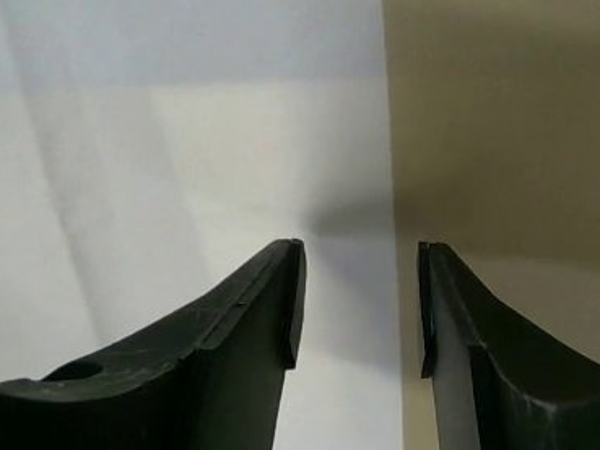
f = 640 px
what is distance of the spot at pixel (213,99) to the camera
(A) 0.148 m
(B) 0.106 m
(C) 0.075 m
A
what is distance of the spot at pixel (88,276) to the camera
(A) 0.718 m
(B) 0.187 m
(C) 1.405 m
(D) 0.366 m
B
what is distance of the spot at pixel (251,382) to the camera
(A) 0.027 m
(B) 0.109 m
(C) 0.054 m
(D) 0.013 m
B
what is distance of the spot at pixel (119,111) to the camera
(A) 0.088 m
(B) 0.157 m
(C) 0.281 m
B
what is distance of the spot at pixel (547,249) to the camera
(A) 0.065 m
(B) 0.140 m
B
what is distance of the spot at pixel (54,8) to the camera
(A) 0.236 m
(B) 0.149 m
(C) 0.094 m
B
